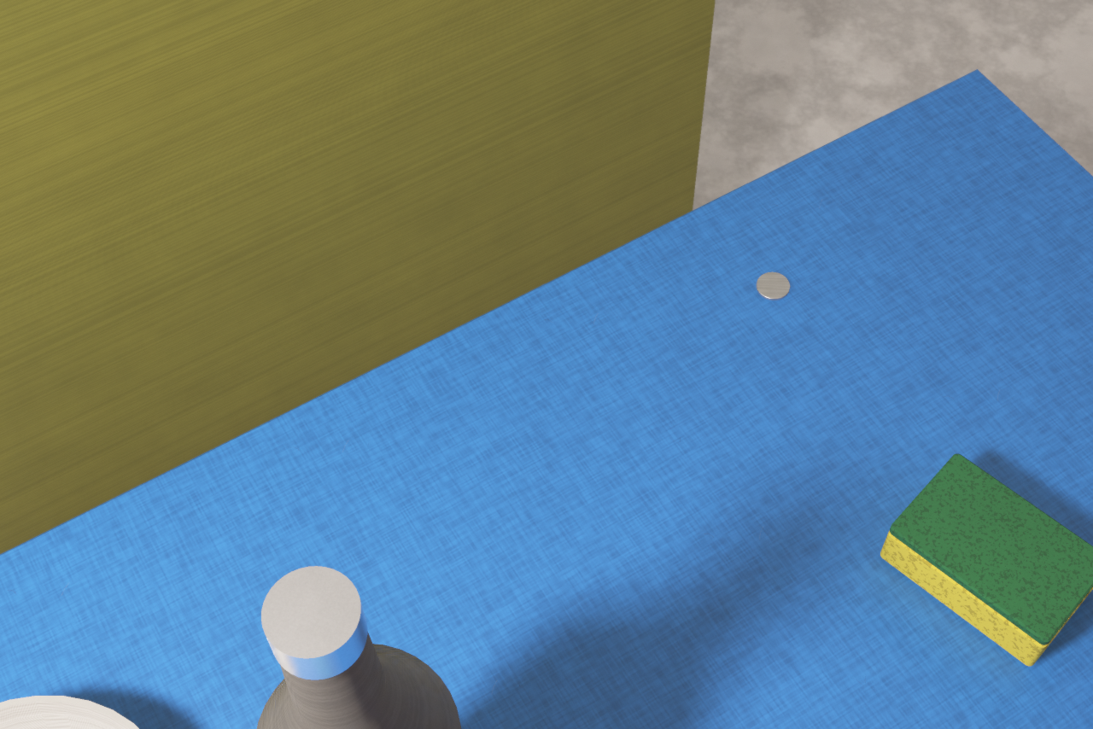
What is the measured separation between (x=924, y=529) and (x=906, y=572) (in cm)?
3.1

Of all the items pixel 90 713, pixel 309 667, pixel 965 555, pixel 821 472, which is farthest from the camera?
pixel 821 472

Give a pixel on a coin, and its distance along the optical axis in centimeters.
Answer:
(773, 286), 87.5 centimeters

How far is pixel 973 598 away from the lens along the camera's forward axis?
0.735 meters

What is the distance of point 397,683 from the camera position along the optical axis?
0.502m

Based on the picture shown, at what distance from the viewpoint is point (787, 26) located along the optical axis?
6.451 ft

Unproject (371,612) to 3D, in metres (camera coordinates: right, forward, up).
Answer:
(-0.092, 0.764, -0.130)

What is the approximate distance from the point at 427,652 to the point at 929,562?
0.260 meters

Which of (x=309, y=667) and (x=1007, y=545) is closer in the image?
(x=309, y=667)

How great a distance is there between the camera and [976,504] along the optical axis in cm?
75.6

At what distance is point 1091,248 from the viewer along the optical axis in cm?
89.0

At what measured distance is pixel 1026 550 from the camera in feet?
2.431

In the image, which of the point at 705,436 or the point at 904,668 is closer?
the point at 904,668

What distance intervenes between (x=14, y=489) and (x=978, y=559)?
0.835 m

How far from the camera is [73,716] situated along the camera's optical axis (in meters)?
0.689

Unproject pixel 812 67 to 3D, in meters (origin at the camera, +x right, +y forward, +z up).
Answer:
(0.350, 1.924, 0.390)

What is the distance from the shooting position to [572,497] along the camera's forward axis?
800 mm

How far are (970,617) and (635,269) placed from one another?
28.3cm
